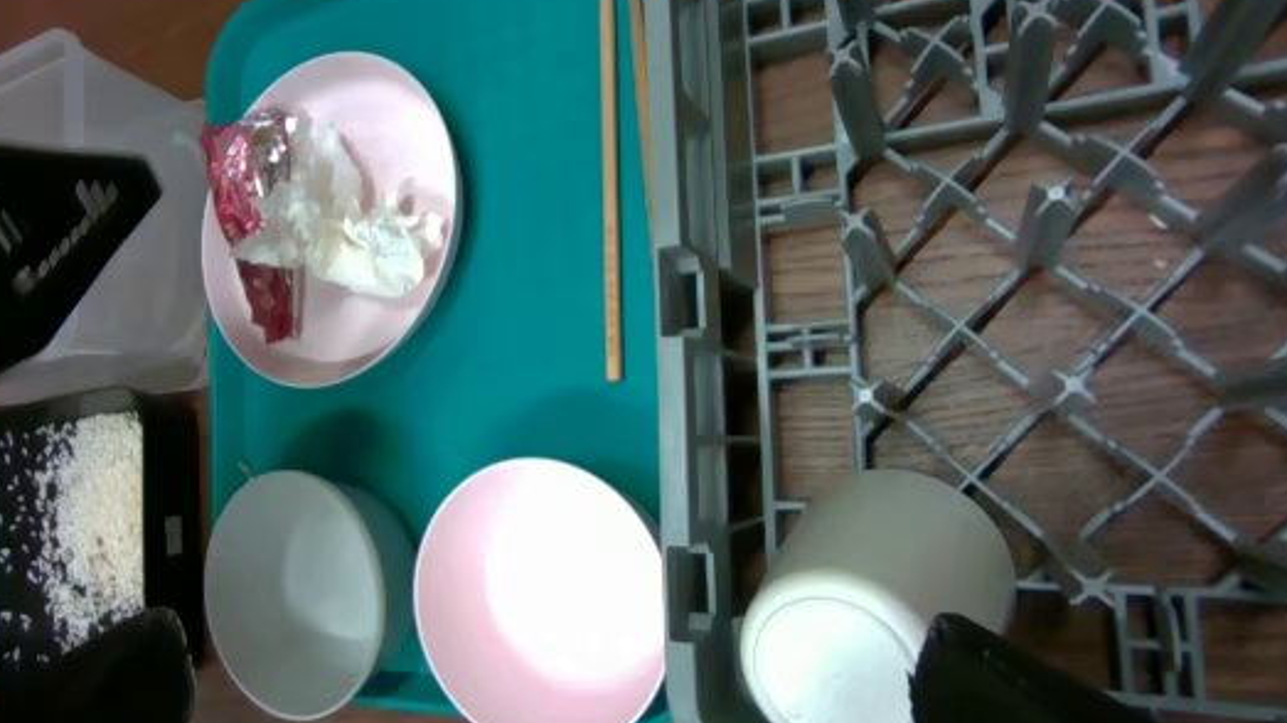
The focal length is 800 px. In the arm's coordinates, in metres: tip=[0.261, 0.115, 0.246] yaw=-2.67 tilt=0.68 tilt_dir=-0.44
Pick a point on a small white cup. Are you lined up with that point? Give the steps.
Small white cup: pixel (850, 625)
Spot straight below the gripper: (803, 521)
Gap right in the image ≈ 0.018 m
Gap up in the image ≈ -0.023 m
Image right, in the arm's axes = (cos(yaw), sin(yaw)) = (cos(-2.67), sin(-2.67)) = (-0.891, -0.454)
Image up, in the arm's axes = (-sin(yaw), cos(yaw)) = (0.454, -0.891)
Move = gap right * image right + gap up * image up = 0.018 * (-0.891, -0.454) + (-0.023) * (0.454, -0.891) = (-0.026, 0.012) m
New position = tip + move = (0.261, 0.115) + (-0.026, 0.012) = (0.235, 0.127) m
Distance to move = sqrt((-0.026)^2 + 0.012^2) = 0.029 m
Lined up (within 0.02 m)? 0.029 >= 0.02, so no
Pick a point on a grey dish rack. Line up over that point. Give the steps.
Grey dish rack: pixel (1049, 217)
Spot straight below the gripper: (803, 521)
Gap right in the image ≈ 0.070 m
Gap up in the image ≈ 0.088 m
Image right, in the arm's axes = (cos(yaw), sin(yaw)) = (cos(-2.67), sin(-2.67)) = (-0.891, -0.454)
Image up, in the arm's axes = (-sin(yaw), cos(yaw)) = (0.454, -0.891)
Move = gap right * image right + gap up * image up = 0.070 * (-0.891, -0.454) + 0.088 * (0.454, -0.891) = (-0.022, -0.110) m
New position = tip + move = (0.261, 0.115) + (-0.022, -0.110) = (0.239, 0.005) m
Distance to move = sqrt((-0.022)^2 + (-0.110)^2) = 0.112 m
Lined up before moving (within 0.02 m)? 0.112 >= 0.02, so no
